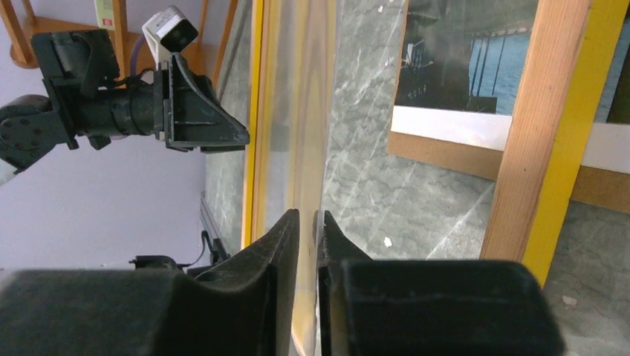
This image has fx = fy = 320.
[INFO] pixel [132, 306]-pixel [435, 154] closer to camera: pixel [132, 306]
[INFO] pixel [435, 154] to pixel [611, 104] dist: 2.8in
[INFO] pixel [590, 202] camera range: 4.2in
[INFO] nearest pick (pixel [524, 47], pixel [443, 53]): pixel [524, 47]
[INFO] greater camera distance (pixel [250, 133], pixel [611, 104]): pixel [250, 133]
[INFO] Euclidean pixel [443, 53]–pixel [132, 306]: 6.3in
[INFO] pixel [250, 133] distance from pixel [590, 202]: 13.2in
